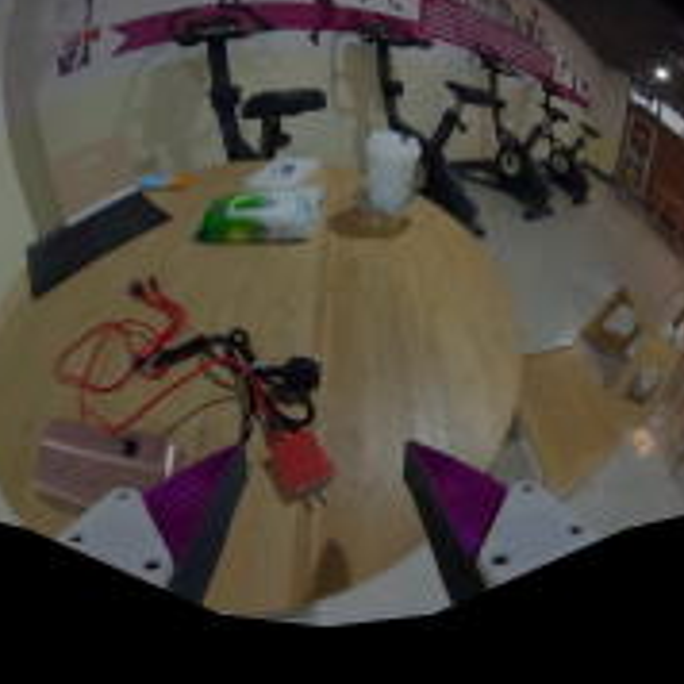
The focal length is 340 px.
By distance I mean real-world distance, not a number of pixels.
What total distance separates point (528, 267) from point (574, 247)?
849mm

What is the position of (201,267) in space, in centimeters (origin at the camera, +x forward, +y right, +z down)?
(45.4, -20.5, -10.8)

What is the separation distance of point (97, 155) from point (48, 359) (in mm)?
1208

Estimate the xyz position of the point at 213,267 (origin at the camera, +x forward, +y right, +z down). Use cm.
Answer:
(45.6, -18.7, -10.8)

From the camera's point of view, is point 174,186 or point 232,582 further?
point 174,186

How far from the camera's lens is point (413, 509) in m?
0.260

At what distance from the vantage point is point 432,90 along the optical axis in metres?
2.142

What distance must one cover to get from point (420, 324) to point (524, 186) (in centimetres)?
300.6

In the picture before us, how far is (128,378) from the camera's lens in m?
0.320

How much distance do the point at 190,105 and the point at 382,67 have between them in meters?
1.203

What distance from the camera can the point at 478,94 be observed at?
1.280 metres

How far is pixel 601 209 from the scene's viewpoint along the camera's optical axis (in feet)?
10.390

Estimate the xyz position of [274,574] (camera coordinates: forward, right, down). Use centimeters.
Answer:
(21.4, -5.0, 18.5)

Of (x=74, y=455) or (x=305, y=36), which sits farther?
(x=305, y=36)

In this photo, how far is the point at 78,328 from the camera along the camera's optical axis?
356 mm

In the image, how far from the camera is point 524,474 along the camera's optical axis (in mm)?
1088

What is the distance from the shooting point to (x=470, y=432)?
31.1 cm

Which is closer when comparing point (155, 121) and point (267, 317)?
point (267, 317)

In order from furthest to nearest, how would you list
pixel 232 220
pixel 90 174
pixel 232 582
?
1. pixel 90 174
2. pixel 232 220
3. pixel 232 582

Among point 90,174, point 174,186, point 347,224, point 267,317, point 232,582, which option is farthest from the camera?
point 90,174

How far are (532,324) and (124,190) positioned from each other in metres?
1.882

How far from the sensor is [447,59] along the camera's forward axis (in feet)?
6.394

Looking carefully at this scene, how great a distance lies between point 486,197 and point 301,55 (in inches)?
78.53
